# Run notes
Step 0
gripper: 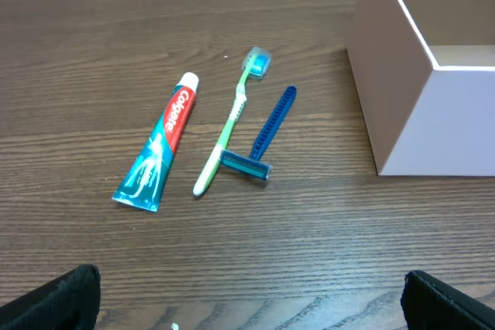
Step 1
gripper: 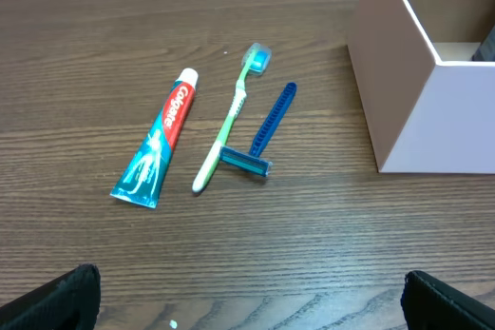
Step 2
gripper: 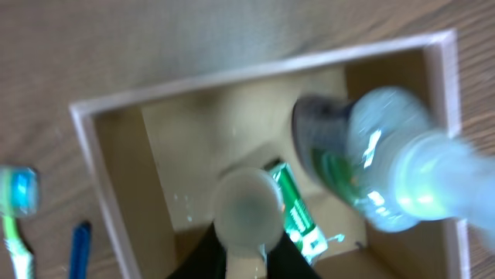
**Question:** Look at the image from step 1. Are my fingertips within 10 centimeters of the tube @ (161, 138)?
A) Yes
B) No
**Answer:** B) No

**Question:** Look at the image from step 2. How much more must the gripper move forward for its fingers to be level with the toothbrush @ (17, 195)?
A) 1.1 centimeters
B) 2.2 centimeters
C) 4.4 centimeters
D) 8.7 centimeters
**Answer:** D) 8.7 centimeters

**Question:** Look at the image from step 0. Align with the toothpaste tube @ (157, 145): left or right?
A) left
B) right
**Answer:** A) left

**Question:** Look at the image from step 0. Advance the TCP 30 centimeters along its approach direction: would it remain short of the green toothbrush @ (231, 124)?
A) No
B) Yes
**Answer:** A) No

